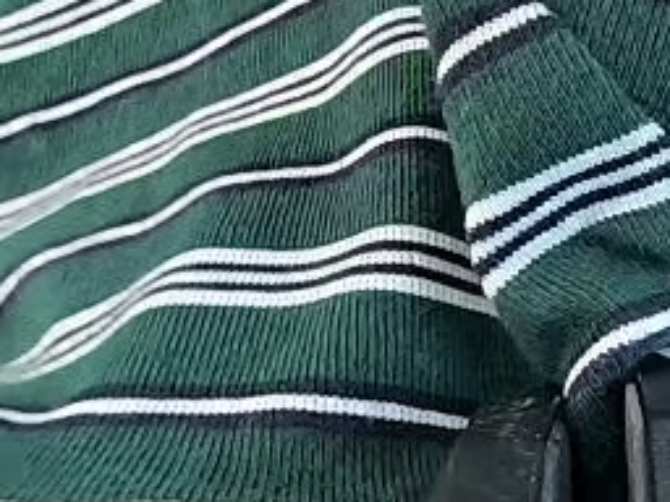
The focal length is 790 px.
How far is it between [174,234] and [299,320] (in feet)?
0.120

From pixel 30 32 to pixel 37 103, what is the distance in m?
0.016

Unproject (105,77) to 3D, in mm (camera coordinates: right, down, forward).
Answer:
(-38, -29, 160)

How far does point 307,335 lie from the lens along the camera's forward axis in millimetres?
96

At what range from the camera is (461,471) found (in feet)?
0.222

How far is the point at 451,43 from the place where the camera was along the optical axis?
0.319 feet

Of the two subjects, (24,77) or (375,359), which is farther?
(24,77)

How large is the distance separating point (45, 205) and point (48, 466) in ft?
0.235

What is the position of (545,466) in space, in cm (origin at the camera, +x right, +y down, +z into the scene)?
(1.8, 1.9, 6.6)

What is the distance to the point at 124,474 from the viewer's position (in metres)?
0.092

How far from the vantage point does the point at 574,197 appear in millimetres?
88

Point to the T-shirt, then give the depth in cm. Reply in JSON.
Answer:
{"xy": [210, 186], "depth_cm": 12.7}

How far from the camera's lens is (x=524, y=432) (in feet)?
0.237

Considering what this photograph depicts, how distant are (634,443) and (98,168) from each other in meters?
0.114

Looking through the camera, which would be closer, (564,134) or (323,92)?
(564,134)

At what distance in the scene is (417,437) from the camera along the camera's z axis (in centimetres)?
8.6

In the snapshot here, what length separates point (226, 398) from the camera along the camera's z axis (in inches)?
3.72

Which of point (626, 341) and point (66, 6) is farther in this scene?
point (66, 6)
